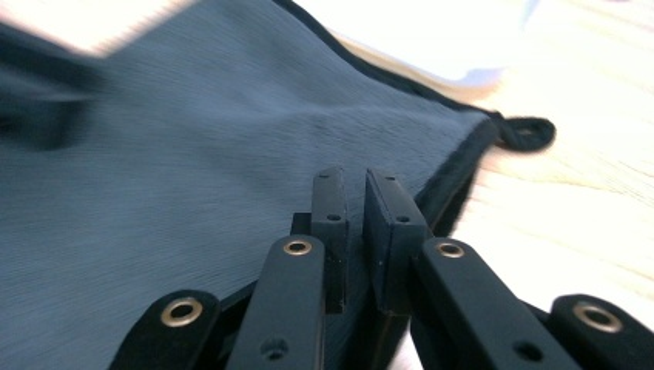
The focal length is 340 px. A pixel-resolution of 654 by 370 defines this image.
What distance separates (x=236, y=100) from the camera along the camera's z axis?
0.16 meters

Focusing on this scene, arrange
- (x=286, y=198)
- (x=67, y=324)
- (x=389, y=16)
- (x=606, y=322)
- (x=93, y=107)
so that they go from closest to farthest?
1. (x=606, y=322)
2. (x=67, y=324)
3. (x=286, y=198)
4. (x=93, y=107)
5. (x=389, y=16)

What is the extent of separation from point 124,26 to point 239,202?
158 mm

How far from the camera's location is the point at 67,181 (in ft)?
0.41

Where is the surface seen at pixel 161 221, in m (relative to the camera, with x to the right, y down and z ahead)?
(-0.057, 0.013, 0.115)

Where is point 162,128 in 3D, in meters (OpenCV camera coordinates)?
(-0.073, -0.025, 0.148)

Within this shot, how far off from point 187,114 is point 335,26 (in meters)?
0.10

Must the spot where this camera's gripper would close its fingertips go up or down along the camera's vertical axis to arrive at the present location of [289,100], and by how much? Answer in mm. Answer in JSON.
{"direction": "up", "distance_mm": 48}

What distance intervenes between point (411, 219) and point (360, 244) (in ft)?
0.10

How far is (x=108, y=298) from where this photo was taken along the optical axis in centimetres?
9.6

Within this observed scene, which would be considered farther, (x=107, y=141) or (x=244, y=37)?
(x=244, y=37)

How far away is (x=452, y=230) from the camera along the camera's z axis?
0.14 metres

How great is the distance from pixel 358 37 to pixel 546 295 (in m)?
0.16

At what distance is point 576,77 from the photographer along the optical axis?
21.5 centimetres

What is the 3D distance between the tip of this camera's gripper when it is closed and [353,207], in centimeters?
0.6

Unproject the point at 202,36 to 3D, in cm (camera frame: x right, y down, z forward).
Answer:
(-6.5, -7.9, 17.6)

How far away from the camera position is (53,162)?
12.8 cm

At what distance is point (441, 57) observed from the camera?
7.52 inches

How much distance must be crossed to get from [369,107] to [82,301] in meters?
0.13

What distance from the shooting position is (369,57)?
197 millimetres

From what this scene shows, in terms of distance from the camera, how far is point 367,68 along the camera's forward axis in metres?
0.18

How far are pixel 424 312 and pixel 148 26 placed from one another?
195mm

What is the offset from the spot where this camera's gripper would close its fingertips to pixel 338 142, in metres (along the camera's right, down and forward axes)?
(-0.004, -0.024, 0.031)

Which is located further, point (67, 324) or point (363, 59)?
point (363, 59)

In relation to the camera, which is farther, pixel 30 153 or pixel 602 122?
pixel 602 122

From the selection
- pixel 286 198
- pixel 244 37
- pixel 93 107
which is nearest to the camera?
pixel 286 198

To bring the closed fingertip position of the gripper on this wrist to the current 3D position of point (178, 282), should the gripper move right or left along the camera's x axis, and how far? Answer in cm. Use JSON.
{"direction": "left", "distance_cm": 5.3}
